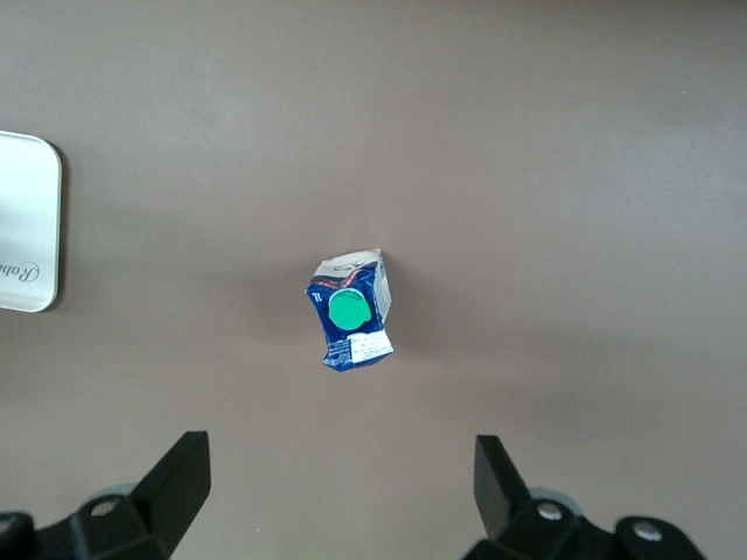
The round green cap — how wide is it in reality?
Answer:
Approx. 3.3cm
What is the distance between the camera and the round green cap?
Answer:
Approx. 36.7cm
